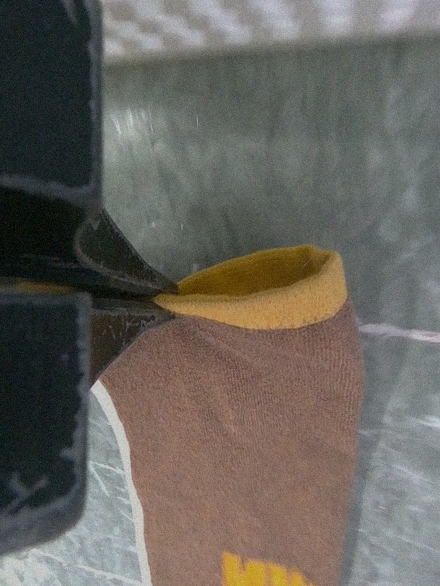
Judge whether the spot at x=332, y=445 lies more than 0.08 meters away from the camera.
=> Yes
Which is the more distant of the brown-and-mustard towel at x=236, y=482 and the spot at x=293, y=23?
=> The brown-and-mustard towel at x=236, y=482
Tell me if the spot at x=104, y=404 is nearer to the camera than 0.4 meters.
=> Yes
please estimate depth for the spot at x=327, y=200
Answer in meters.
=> ~0.156 meters
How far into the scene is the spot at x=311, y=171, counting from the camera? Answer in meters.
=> ~0.155 meters
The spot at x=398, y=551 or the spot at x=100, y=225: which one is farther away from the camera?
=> The spot at x=398, y=551
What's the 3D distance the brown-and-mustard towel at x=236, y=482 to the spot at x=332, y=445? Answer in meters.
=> ~0.059 meters
